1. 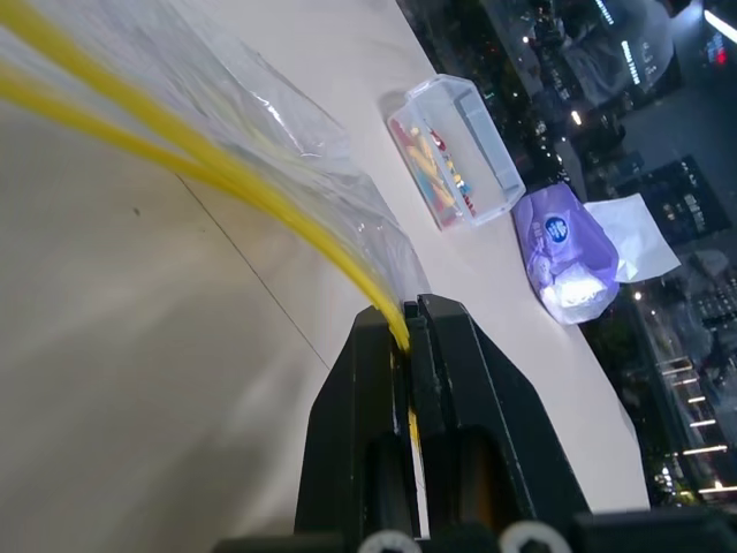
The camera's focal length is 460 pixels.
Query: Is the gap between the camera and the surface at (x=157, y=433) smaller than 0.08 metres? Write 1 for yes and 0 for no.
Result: 0
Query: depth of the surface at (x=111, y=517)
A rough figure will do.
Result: 0.09 metres.
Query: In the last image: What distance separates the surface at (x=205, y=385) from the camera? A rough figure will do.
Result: 0.12 metres.
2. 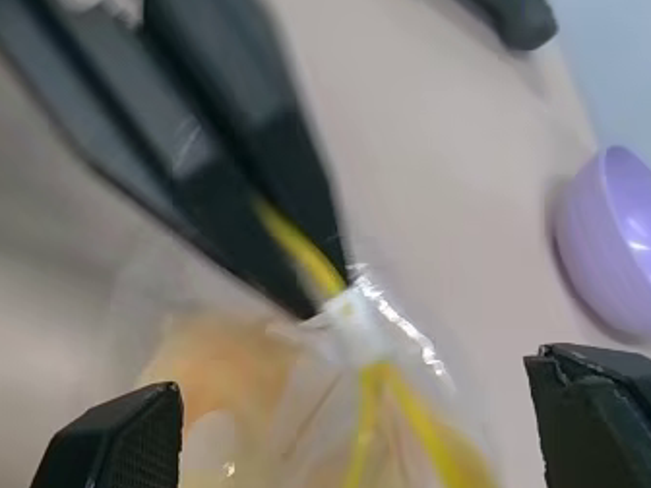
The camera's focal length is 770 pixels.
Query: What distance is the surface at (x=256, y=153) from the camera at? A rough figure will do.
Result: 0.11 metres.
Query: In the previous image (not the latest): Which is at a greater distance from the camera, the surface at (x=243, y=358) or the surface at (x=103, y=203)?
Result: The surface at (x=243, y=358).
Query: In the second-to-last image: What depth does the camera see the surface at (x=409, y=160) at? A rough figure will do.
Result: 0.34 metres.
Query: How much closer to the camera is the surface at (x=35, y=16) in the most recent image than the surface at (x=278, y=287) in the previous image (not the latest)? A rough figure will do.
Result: 0.05 metres.
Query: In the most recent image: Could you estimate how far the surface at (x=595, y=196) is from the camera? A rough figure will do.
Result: 0.48 metres.
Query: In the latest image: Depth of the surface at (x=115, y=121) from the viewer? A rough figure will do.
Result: 0.11 metres.
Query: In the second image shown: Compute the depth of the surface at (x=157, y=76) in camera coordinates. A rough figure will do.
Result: 0.11 metres.
